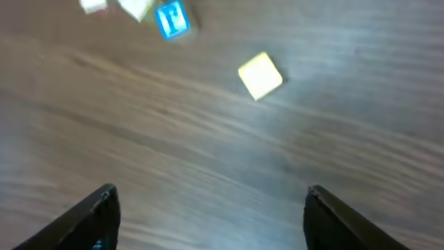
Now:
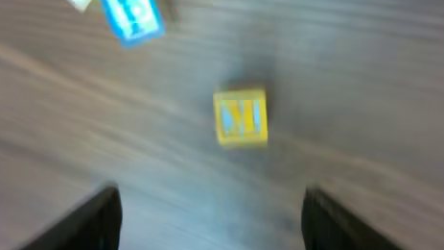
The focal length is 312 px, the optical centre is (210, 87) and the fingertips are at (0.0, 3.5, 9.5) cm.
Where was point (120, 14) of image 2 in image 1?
[163, 21]
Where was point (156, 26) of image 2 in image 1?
[186, 26]
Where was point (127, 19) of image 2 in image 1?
[167, 24]
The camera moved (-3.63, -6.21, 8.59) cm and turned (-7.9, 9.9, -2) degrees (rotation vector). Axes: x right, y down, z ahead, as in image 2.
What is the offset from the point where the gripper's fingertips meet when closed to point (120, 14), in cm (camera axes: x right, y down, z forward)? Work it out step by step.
In image 1: (163, 21)
Lens distortion: small
With the camera's turn undone = (163, 21) rotated by (7.9, -9.9, 2) degrees = (106, -32)
Parallax in y = -32 - 14 = -46 px
Pixels from centre = -32 - 87 = -119 px
Depth = (focal length * move down - pixels from centre * move ahead) / parallax = (312 * (-6.21) - (-119) * 8.59) / (-46) = (-1937.52 - (-1022.21)) / (-46) = -915.31 / (-46) = 19.9 cm
Right of the camera = (x - centre x) * depth / focal length = (120 - 210) * 19.9 / 312 = -5.7 cm
Down from the camera = (y - centre y) * depth / focal length = (14 - 87) * 19.9 / 312 = -4.7 cm
Offset = (right, down, depth) - fingertips = (-5.7, -4.7, 19.9) - (0.0, 3.5, 9.5) = (-5.7, -8.2, 10.4) cm
Between the fingers? no
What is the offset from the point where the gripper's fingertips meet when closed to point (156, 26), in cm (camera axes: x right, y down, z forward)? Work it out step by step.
In image 1: (186, 26)
Lens distortion: small
With the camera's turn undone = (186, 26) rotated by (7.9, -9.9, 2) degrees = (131, -25)
Parallax in y = -25 - 26 = -51 px
Pixels from centre = -25 - 87 = -112 px
Depth = (focal length * move down - pixels from centre * move ahead) / parallax = (312 * (-6.21) - (-112) * 8.59) / (-51) = (-1937.52 - (-962.08)) / (-51) = -975.44 / (-51) = 19.1 cm
Right of the camera = (x - centre x) * depth / focal length = (156 - 210) * 19.1 / 312 = -3.3 cm
Down from the camera = (y - centre y) * depth / focal length = (26 - 87) * 19.1 / 312 = -3.7 cm
Offset = (right, down, depth) - fingertips = (-3.3, -3.7, 19.1) - (0.0, 3.5, 9.5) = (-3.3, -7.2, 9.6) cm
Between the fingers? no
